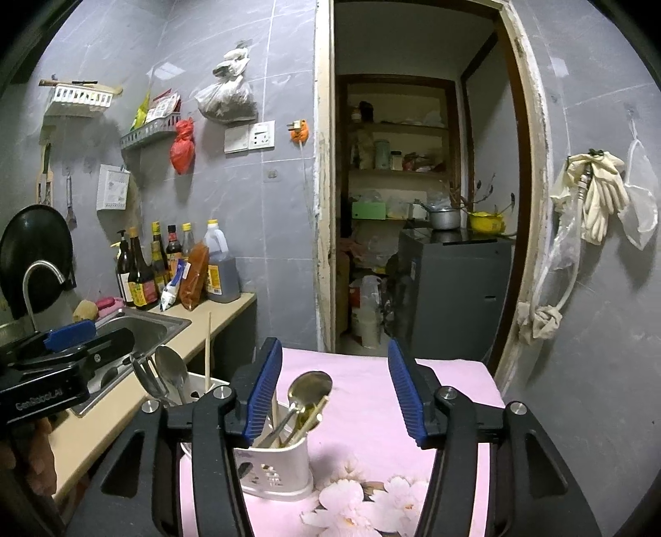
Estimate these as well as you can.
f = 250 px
From where this photo was taken, how far away is the spot at 545,206, in mm? Roughly is fine.
=> 576 mm
The spot at 545,206 from the spot at 322,173, distance, in mm? Roughly is fine.
=> 724 mm
Depth to the spot at 322,173, please. (Unit: mm) Roughly is fine.
=> 682 mm
Is the distance from the camera to the spot at 395,478 greater than the distance to the spot at 417,116?
=> No
Depth reading at the spot at 510,309, in mm? Roughly is fine.
=> 775 mm
distance from camera to the spot at 427,112, in mm? Roughly is fine.
=> 1631 mm
How far is the spot at 243,352 from me, looking through this camera, in mm? Roughly is fine.
=> 895 mm
